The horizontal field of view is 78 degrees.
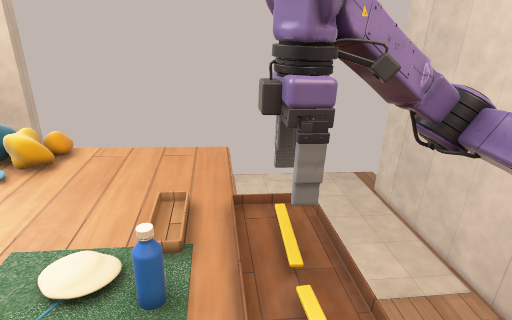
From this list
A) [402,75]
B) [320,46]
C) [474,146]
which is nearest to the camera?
[320,46]

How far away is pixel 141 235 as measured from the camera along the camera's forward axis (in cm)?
47.9

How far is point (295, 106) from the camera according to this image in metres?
0.314

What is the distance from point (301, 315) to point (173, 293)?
0.729ft

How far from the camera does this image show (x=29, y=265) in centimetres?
60.7

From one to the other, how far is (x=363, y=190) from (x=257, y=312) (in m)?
2.256

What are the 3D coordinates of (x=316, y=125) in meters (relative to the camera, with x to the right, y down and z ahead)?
(0.059, -0.033, 0.309)

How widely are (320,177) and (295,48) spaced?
0.431 feet

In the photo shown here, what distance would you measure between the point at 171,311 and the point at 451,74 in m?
1.889

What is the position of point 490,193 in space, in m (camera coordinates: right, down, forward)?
(1.125, 0.161, 1.529)

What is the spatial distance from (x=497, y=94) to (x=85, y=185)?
175.5 centimetres

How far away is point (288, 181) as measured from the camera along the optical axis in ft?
8.895

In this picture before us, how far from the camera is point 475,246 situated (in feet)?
5.319

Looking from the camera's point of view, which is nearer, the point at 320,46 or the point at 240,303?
the point at 320,46

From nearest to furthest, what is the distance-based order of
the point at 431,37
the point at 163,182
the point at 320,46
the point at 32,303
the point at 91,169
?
1. the point at 320,46
2. the point at 32,303
3. the point at 163,182
4. the point at 91,169
5. the point at 431,37

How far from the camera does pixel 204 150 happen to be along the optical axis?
122.8cm

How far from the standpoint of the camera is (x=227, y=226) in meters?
0.760

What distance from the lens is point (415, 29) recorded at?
2074 millimetres

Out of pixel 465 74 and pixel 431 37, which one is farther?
pixel 431 37

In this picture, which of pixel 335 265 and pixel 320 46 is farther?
pixel 335 265

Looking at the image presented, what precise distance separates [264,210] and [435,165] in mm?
1510

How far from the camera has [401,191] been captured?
7.400 ft

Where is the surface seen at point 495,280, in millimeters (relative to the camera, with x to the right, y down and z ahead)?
(1134, 571, 1508)
